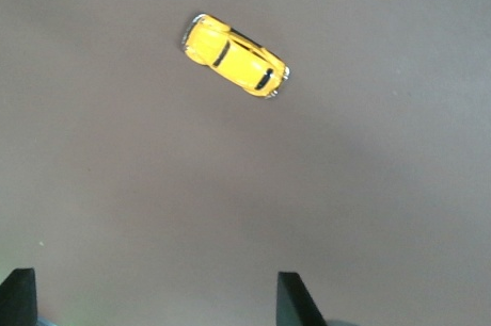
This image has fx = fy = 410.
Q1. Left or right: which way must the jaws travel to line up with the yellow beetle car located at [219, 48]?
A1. right

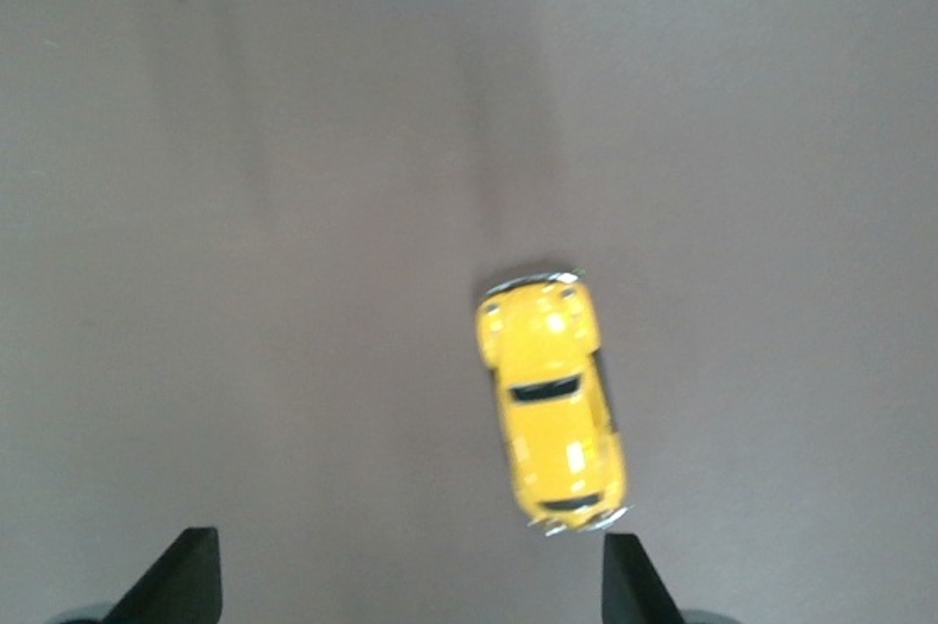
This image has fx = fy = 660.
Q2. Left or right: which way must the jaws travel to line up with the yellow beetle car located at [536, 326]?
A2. right

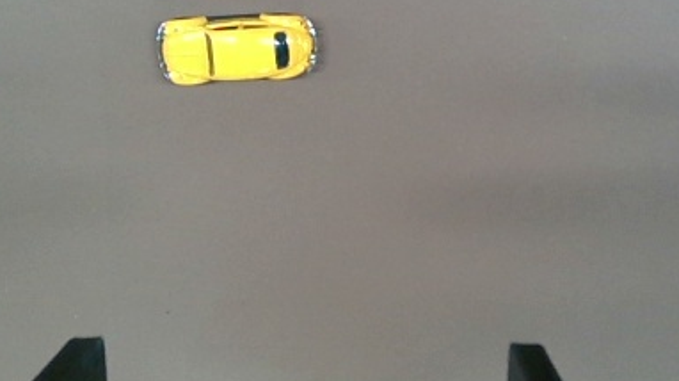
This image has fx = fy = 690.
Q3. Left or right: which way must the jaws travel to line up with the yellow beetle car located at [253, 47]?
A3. left

